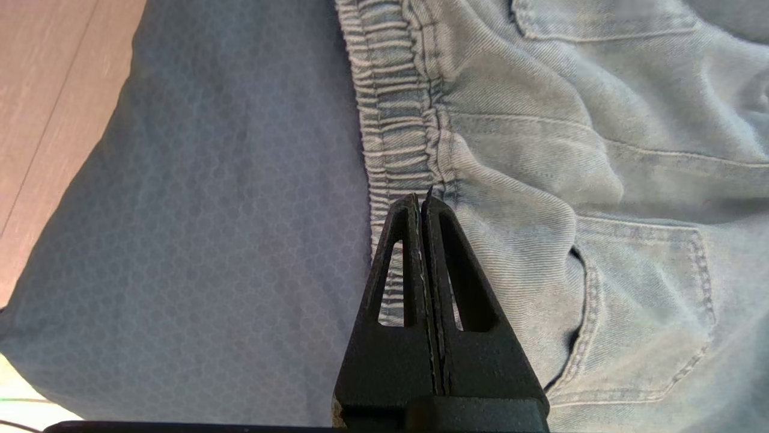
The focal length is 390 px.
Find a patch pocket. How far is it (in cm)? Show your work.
Location: (641, 341)
Edge pixels: (623, 402), (654, 225)
Apparent span = √((654 - 623)² + (402 - 225)²) = 180 px
Actual span ≈ 11.3 cm
Depth = focal length · actual span / apparent span = 390 · 11.3 / 180 = 24.5 cm
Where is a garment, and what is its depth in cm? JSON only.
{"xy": [572, 110], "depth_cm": 22.3}
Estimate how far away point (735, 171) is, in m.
0.26
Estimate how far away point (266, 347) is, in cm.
21.8
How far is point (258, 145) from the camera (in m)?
0.21
